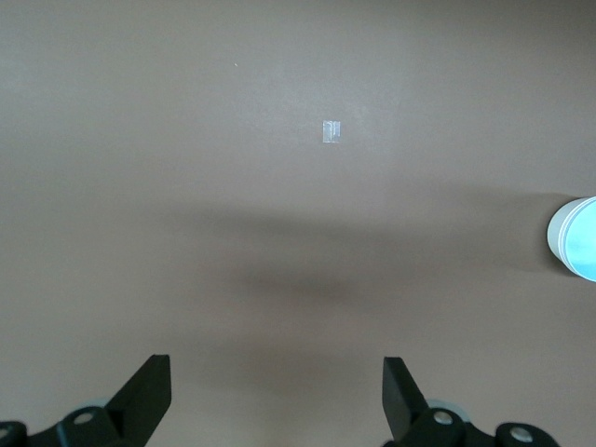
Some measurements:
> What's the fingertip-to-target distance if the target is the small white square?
40.8 centimetres
